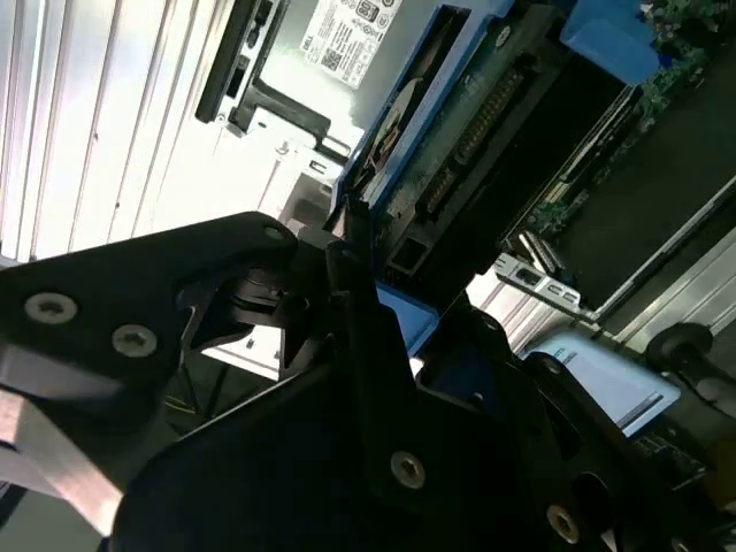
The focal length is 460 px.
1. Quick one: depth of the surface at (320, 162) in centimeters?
The picture puts the surface at (320, 162) at a depth of 31.0 cm.
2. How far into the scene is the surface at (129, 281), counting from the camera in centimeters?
The camera is separated from the surface at (129, 281) by 7.6 cm.
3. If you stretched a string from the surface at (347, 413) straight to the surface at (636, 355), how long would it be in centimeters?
A string stretched from the surface at (347, 413) to the surface at (636, 355) would measure 65.2 cm.
